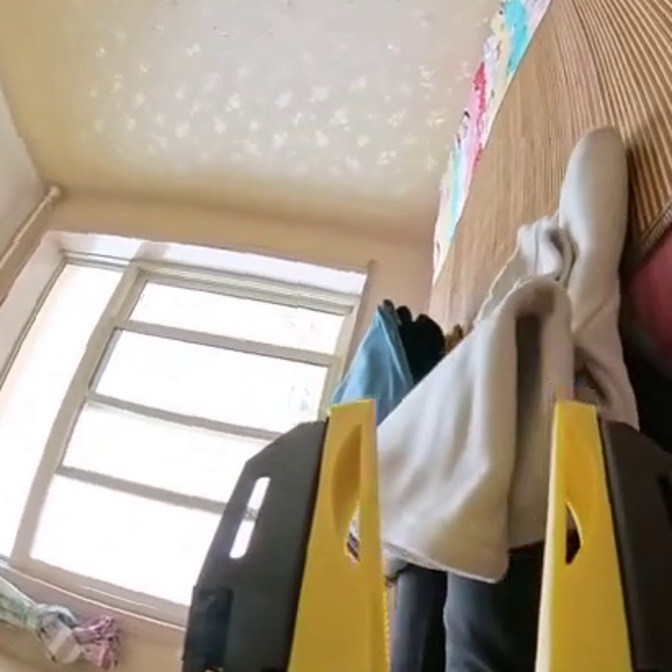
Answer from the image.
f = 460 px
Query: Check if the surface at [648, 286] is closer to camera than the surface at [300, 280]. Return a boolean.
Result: True
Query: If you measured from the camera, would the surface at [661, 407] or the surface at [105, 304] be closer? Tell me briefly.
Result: The surface at [661, 407] is the nearer one.
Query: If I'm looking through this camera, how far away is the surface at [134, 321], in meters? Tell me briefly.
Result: 2.81 meters, roughly.
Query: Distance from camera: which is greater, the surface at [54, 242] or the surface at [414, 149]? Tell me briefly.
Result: The surface at [54, 242] is deeper.
